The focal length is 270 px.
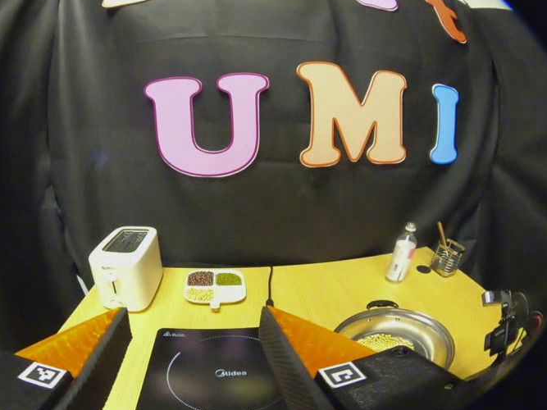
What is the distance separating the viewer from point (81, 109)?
1.732 feet

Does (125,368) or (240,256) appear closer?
(125,368)

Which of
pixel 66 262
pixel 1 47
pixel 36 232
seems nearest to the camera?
pixel 1 47

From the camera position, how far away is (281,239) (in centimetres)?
73.5

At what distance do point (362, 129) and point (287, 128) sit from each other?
21.3cm

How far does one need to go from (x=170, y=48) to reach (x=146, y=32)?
0.10 metres

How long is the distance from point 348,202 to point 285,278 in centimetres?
29.5

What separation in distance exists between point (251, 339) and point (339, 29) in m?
0.85

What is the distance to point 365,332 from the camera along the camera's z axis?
1.417ft

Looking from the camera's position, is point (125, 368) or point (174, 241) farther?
point (174, 241)

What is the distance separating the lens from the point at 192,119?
23.35 inches

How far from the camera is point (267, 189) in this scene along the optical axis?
2.220 ft

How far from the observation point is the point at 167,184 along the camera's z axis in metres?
0.63

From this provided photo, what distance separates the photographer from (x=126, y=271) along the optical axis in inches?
17.11

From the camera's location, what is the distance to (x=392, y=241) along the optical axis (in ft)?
2.72

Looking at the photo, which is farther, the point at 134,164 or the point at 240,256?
the point at 240,256

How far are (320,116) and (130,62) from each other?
1.718 ft

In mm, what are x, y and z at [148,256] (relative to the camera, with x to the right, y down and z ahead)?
(-271, 134, 521)

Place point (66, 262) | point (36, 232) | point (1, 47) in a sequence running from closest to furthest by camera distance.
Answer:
point (1, 47)
point (36, 232)
point (66, 262)

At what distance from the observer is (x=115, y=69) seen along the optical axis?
0.52m

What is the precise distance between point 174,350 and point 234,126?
0.56 m

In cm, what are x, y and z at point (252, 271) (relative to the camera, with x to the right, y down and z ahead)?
(-5.1, 21.2, 72.3)

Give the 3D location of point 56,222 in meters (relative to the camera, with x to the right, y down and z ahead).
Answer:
(-0.636, 0.070, 0.581)
